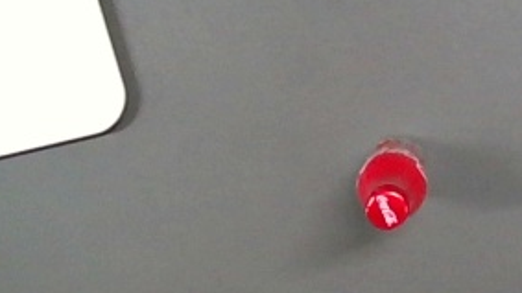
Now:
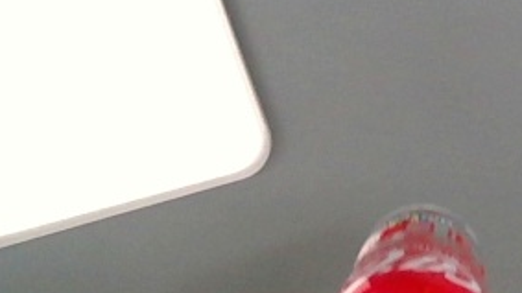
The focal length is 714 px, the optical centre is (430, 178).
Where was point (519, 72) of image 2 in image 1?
[366, 48]
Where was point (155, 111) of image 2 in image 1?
[24, 69]
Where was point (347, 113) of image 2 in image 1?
[204, 79]
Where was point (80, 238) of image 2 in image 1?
out of view
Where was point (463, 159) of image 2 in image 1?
[313, 129]
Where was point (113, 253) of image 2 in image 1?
out of view
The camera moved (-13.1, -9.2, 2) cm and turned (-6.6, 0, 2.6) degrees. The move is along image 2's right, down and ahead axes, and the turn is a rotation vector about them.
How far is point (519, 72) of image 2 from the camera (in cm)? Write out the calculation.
In image 1: (366, 48)
Lens distortion: small
Without the rotation = (366, 48) rotated by (6.6, 0, -2.6) degrees = (356, -36)
Parallax in x = 356 - 519 = -163 px
Pixels from centre = 356 - 430 = -74 px
Depth = (focal length · move right - pixels from centre · move ahead) / parallax = (714 · (-13.1) - (-74) · 2) / (-163) = (-9353.4 - (-148)) / (-163) = -9205.4 / (-163) = 56.5 cm
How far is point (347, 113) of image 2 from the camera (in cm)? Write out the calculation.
In image 1: (204, 79)
Lens distortion: small
Without the rotation = (204, 79) rotated by (6.6, 0, -2.6) degrees = (193, 4)
Parallax in x = 193 - 347 = -154 px
Pixels from centre = 193 - 430 = -237 px
Depth = (focal length · move right - pixels from centre · move ahead) / parallax = (714 · (-13.1) - (-237) · 2) / (-154) = (-9353.4 - (-474)) / (-154) = -8879.4 / (-154) = 57.7 cm
